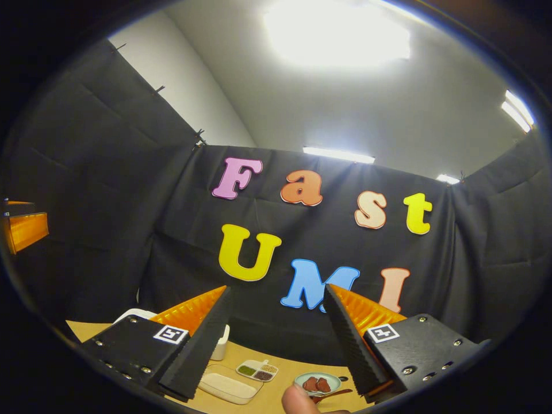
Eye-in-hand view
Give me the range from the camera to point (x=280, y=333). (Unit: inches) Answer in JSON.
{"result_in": 30}
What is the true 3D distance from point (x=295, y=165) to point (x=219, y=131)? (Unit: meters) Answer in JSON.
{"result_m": 1.82}
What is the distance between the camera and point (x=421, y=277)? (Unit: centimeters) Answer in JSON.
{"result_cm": 73}
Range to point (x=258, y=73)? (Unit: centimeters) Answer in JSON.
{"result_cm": 172}
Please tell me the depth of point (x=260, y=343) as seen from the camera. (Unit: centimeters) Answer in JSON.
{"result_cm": 75}
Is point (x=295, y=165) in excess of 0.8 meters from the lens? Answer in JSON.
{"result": true}
